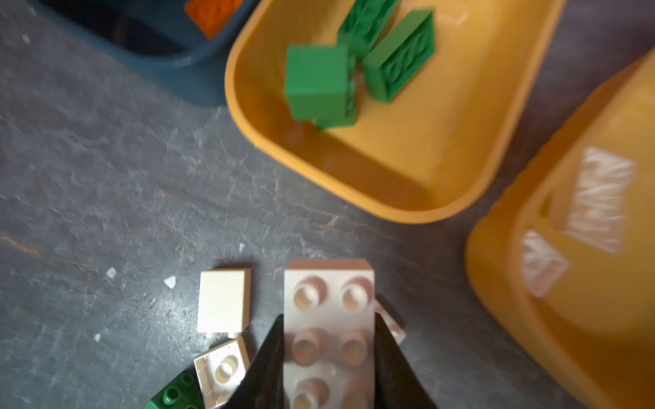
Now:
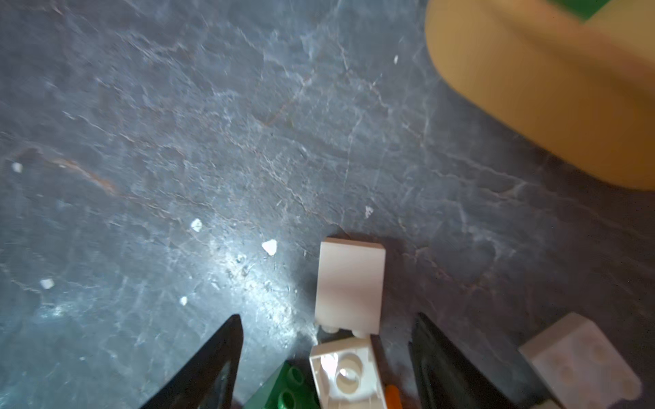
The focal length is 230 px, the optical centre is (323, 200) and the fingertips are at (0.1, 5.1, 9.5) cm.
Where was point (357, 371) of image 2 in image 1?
[230, 364]
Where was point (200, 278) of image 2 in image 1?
[112, 315]
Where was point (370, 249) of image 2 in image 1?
[234, 272]
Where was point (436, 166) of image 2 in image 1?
[284, 211]
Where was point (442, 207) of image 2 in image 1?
[289, 237]
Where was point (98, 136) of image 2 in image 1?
[28, 211]
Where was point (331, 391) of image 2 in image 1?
[215, 387]
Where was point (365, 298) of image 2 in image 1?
[233, 309]
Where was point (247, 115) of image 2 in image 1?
[154, 186]
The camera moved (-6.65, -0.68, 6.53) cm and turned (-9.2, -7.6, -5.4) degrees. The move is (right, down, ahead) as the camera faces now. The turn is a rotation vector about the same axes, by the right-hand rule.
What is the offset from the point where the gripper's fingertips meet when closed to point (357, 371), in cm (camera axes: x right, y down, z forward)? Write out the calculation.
Same point in image 1: (230, 364)
Lens distortion: small
Without the rotation = (230, 364) rotated by (9.2, 7.6, 5.4) degrees = (259, 301)
Shift in x = 259 - 357 = -98 px
Pixels from centre = 259 - 323 = -64 px
Depth = (focal length * move right - pixels from centre * move ahead) / shift = (230 * (-6.65) - (-64) * 6.53) / (-98) = (-1529.5 - (-417.92)) / (-98) = -1111.58 / (-98) = 11.3 cm
Right of the camera ~ 1.7 cm
Down from the camera ~ 7.9 cm
From the fingertips = (right, down, depth) - fingertips = (1.7, 7.9, 11.3) - (0.1, 5.1, 9.5) = (1.6, 2.8, 1.8) cm
Between the fingers? no
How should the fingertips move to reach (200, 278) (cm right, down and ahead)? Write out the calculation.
Same point in image 1: (112, 315)
Lens distortion: small
Without the rotation = (112, 315) rotated by (9.2, 7.6, 5.4) degrees = (165, 248)
Shift in x = 165 - 200 = -35 px
Pixels from centre = 165 - 323 = -158 px
Depth = (focal length * move right - pixels from centre * move ahead) / shift = (230 * (-6.65) - (-158) * 6.53) / (-35) = (-1529.5 - (-1031.74)) / (-35) = -497.76 / (-35) = 14.2 cm
Right of the camera ~ -7.6 cm
Down from the camera ~ 4.5 cm
From the fingertips = (right, down, depth) - fingertips = (-7.6, 4.5, 14.2) - (0.1, 5.1, 9.5) = (-7.7, -0.6, 4.7) cm
Between the fingers? no
